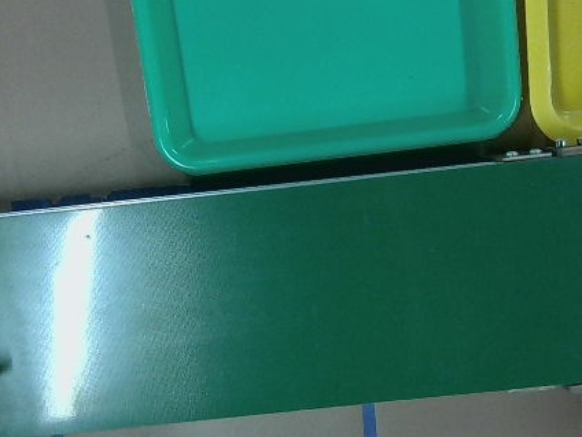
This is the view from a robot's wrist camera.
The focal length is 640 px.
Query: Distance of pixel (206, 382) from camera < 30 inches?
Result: Yes
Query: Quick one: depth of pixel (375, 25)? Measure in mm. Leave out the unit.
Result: 450
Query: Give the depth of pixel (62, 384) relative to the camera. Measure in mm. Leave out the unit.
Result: 431
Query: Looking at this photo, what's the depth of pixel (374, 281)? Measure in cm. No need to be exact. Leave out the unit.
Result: 41
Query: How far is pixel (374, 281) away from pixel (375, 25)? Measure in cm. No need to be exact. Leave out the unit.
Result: 18
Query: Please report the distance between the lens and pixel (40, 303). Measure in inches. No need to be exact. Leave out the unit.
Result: 17
